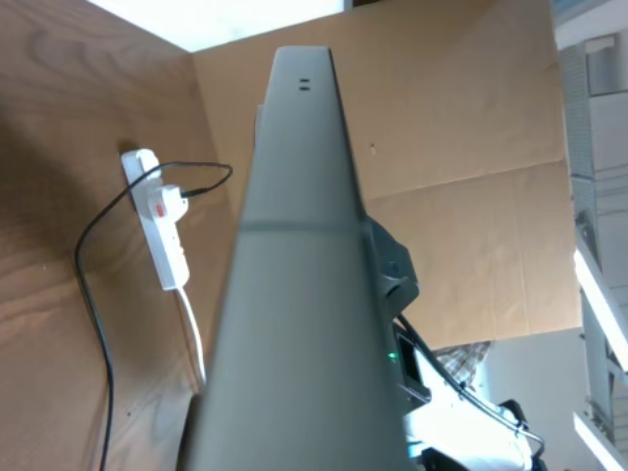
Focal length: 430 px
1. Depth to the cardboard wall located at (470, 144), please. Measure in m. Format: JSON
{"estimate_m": 0.943}
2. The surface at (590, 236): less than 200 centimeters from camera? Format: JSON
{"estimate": false}
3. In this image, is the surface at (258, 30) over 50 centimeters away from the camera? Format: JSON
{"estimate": true}
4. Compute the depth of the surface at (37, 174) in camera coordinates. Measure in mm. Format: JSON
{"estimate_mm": 425}
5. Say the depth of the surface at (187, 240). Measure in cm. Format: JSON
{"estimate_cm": 75.4}
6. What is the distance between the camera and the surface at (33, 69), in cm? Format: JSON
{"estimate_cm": 44.8}
